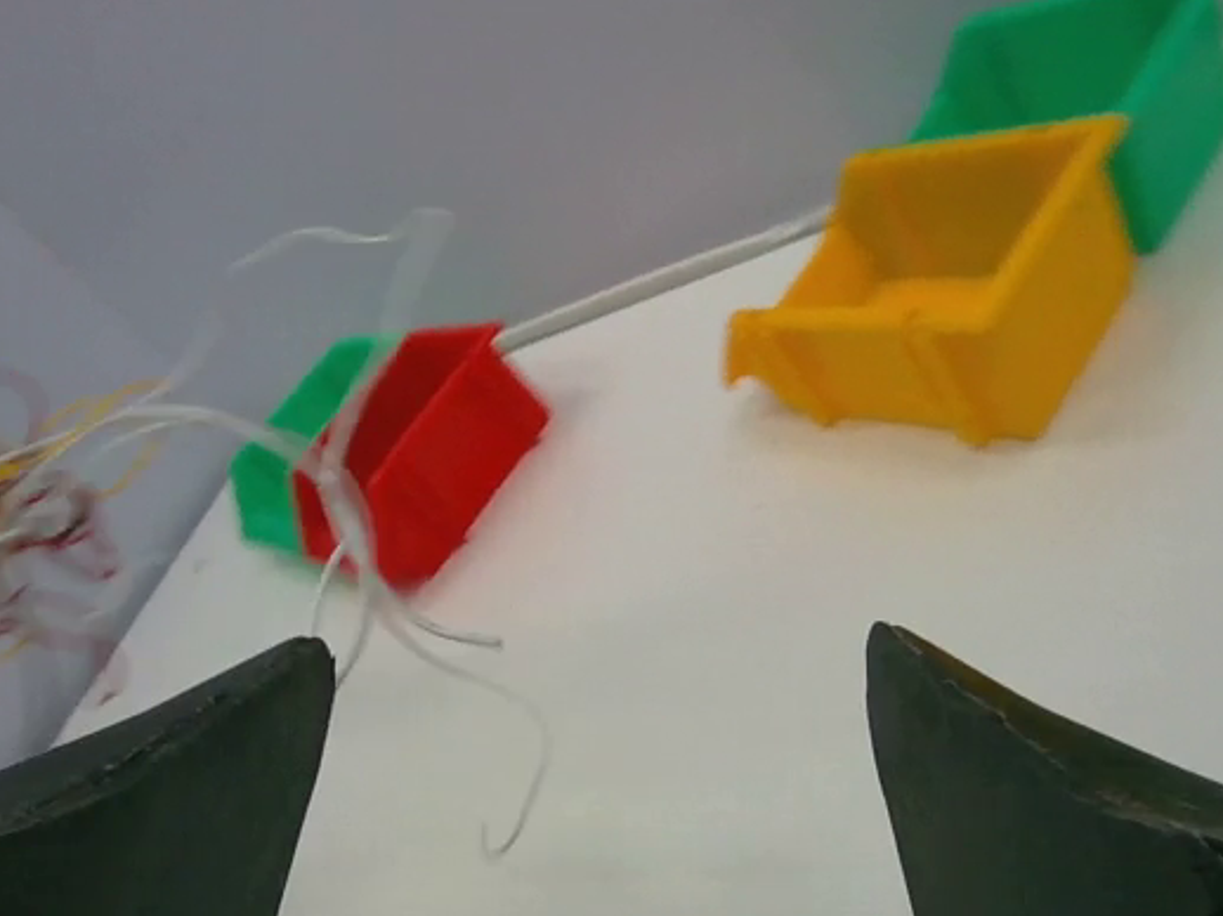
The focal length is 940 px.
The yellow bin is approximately 0.16 m in width.
